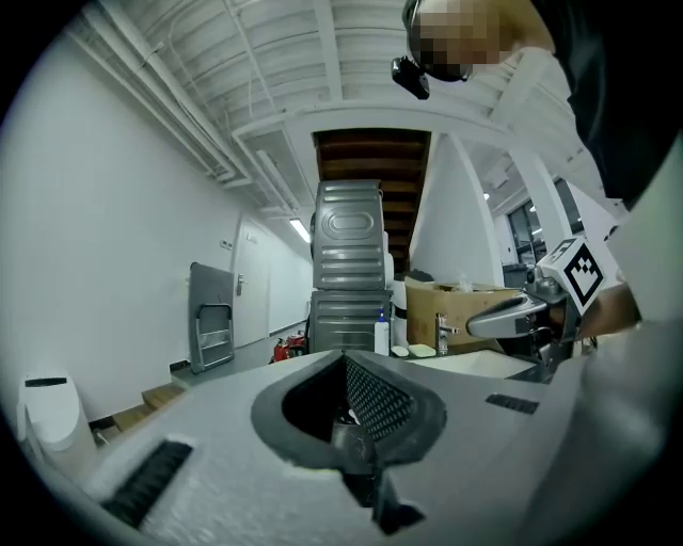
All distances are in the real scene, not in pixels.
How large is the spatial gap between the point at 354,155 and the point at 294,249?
3.257 m

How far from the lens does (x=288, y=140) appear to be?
1371mm

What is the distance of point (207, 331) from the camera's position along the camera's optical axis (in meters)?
1.358

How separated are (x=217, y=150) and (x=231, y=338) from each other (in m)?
2.209

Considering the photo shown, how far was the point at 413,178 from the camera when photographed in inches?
70.24

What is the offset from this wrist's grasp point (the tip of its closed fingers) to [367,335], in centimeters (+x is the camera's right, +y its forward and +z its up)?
(15.3, 85.5, -34.6)

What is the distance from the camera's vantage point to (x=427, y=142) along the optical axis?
1362 millimetres

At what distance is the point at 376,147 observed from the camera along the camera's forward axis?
4.989 ft

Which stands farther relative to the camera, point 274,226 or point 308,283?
point 308,283

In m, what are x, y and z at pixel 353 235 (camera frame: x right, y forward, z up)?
(0.079, 1.071, 0.252)

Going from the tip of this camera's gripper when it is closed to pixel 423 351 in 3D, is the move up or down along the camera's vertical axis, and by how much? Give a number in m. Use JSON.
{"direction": "down", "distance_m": 0.295}

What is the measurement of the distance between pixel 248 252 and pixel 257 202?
95.9 centimetres

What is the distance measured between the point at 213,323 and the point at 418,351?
1963mm

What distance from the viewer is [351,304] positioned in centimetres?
100.2

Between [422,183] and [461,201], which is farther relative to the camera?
[422,183]

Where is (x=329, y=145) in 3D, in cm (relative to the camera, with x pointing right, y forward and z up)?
(-14.1, 149.2, 139.2)

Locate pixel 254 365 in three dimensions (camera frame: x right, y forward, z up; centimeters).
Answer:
(-107.1, 166.3, -114.3)

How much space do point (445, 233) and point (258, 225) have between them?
116.40 inches

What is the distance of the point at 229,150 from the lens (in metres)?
1.278

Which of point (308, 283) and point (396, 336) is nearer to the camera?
point (396, 336)

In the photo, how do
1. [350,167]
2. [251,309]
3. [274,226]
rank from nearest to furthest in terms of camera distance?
[350,167]
[251,309]
[274,226]

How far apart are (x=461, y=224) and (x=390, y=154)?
1.142 metres

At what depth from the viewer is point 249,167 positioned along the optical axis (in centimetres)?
169.9

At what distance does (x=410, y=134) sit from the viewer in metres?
1.430

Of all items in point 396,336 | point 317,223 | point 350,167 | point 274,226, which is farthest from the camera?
point 274,226

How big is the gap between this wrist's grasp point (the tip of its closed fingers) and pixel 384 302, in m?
0.927

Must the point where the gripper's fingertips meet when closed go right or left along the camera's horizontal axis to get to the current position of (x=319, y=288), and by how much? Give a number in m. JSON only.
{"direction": "left", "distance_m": 0.156}
